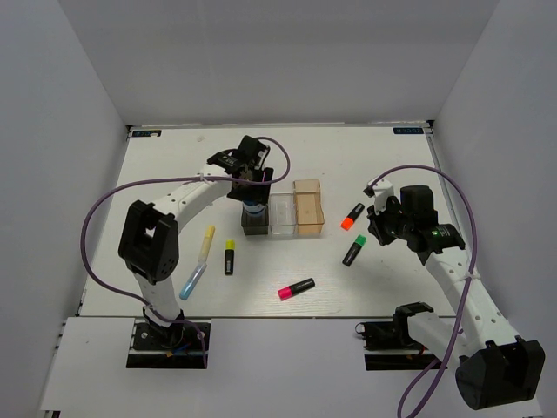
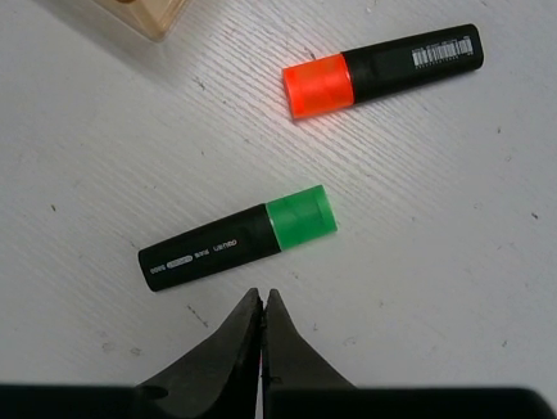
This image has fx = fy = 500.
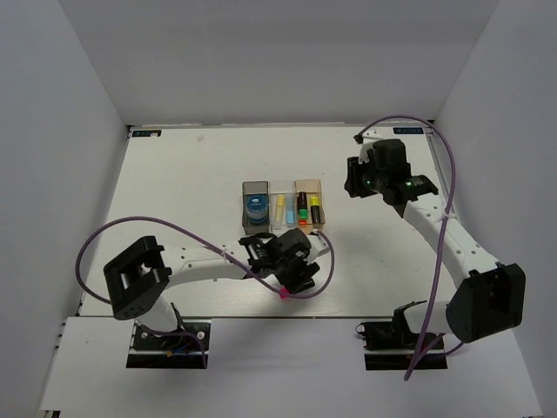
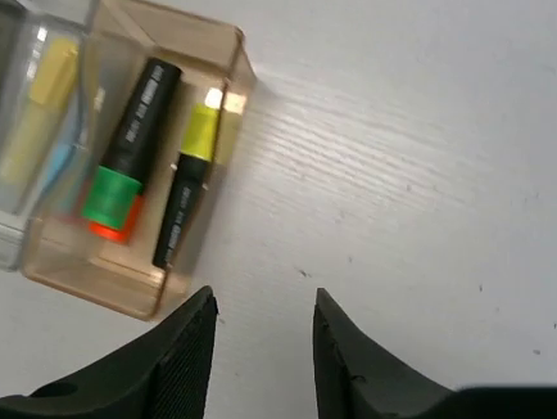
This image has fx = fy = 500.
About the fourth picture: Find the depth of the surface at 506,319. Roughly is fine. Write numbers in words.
Thirty centimetres
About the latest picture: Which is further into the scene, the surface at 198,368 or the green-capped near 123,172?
The green-capped near 123,172
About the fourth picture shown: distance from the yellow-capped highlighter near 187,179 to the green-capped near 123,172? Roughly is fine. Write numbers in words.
Four centimetres
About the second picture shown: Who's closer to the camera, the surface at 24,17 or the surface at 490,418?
The surface at 490,418
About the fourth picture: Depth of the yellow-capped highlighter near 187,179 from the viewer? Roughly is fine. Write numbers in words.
Thirty-one centimetres
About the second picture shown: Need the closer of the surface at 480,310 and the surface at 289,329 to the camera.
The surface at 289,329
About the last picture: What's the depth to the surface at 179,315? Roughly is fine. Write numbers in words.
Twelve centimetres
